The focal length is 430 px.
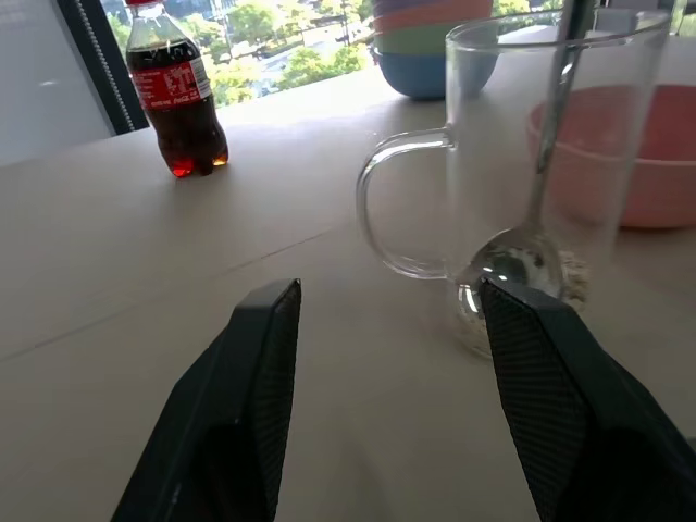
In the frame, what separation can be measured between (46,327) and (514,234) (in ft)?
0.785

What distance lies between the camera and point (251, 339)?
0.230 feet

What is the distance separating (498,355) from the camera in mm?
91

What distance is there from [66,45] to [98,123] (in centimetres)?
13.8

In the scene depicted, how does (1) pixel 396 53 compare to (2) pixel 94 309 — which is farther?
(1) pixel 396 53

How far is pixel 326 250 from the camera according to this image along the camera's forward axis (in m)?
0.257

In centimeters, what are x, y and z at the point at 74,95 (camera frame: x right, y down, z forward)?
(-50.4, -31.1, 76.9)

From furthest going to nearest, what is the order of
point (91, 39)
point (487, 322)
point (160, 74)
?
point (91, 39) > point (160, 74) > point (487, 322)

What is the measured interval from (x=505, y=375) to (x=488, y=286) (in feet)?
0.072

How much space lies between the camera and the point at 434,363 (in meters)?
0.173

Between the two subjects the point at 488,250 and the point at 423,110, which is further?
the point at 423,110

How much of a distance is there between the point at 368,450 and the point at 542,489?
7.9 cm

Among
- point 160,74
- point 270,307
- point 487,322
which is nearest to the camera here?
point 270,307

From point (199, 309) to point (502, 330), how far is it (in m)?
0.176

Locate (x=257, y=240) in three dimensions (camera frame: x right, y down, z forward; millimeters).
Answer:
(-60, -15, 278)

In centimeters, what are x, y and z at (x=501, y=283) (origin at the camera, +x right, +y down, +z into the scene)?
(3.4, 0.4, 9.6)

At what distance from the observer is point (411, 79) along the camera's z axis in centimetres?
47.2

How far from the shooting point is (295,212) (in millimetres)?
306

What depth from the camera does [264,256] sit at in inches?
10.29

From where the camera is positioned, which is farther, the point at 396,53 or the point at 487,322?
the point at 396,53

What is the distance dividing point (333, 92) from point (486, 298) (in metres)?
0.535

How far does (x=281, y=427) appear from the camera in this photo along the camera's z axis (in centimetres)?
7.6

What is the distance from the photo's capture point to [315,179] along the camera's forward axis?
1.151 ft
